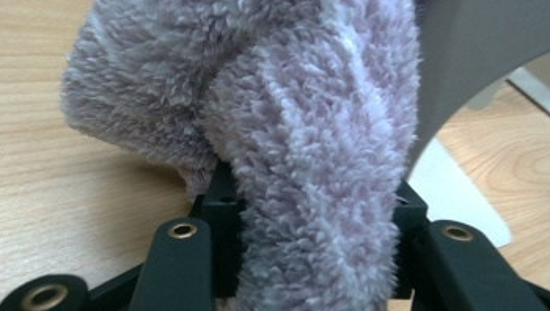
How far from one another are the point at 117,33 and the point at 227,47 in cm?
2.4

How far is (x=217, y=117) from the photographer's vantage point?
0.082 metres

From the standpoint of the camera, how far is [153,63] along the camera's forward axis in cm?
7.8

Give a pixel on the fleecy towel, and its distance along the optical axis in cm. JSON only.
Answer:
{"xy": [310, 150], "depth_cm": 7.0}

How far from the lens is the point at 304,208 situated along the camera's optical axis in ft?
0.229

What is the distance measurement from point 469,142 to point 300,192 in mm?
188

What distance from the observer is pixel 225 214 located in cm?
7.4

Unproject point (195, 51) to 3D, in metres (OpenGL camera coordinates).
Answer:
(-0.018, 0.024, -0.077)

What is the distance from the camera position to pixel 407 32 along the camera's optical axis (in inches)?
2.97

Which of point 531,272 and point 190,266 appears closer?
point 190,266

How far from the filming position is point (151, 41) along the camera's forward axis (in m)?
0.075

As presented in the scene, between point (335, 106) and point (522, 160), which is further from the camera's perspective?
point (522, 160)

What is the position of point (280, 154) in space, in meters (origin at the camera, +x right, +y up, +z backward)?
(0.001, 0.000, -0.072)

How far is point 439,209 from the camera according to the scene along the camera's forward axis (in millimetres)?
169

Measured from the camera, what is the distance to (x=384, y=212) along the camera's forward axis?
0.241ft

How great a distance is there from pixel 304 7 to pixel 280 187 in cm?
3.8

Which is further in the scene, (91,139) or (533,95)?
(533,95)
